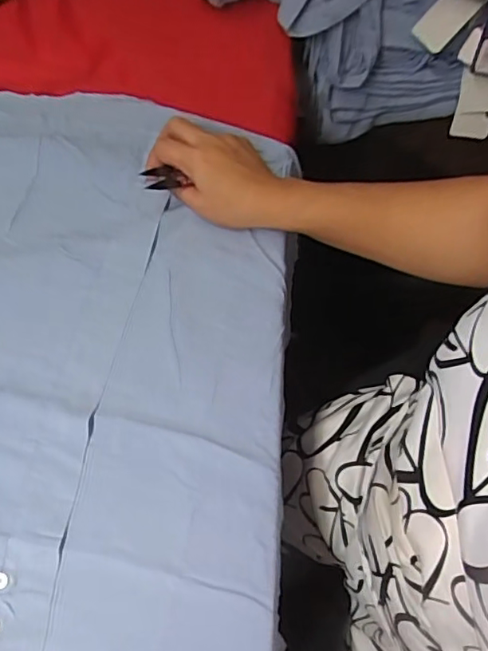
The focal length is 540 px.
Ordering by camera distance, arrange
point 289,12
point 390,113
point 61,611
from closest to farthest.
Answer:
point 61,611, point 289,12, point 390,113

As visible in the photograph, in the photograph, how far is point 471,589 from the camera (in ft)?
0.84

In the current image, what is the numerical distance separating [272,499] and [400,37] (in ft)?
1.87

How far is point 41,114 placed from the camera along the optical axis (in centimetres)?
58.1

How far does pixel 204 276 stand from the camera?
511 millimetres

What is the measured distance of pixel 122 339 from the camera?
475 millimetres

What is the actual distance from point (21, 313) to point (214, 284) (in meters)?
0.17

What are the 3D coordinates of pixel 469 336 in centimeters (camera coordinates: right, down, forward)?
(12.2, 0.8, 30.3)

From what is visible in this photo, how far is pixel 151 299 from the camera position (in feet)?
1.63

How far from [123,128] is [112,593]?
0.43 metres

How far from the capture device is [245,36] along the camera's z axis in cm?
67.7

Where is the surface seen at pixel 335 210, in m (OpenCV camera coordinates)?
(0.077, -0.094, 0.487)

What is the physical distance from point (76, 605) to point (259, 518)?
0.485 feet

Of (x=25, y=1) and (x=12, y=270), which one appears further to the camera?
(x=25, y=1)

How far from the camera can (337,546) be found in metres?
0.52

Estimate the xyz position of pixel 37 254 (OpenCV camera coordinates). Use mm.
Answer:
(-189, -62, 504)

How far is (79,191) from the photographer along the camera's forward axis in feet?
1.76

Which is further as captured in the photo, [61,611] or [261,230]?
[261,230]

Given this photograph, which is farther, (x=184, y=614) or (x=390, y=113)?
(x=390, y=113)

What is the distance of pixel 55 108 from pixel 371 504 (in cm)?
48.7

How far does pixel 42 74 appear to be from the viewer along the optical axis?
0.62 metres

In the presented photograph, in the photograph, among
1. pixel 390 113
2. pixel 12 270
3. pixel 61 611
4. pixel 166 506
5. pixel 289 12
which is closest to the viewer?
pixel 61 611

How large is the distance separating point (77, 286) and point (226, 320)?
0.14 meters
